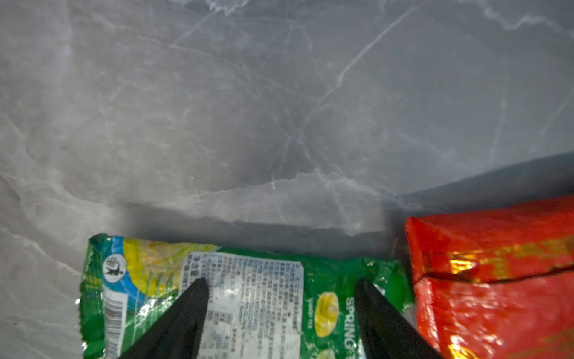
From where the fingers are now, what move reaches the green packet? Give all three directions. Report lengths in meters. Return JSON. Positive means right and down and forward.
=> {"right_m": 0.000, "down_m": 0.001, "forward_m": -0.006}
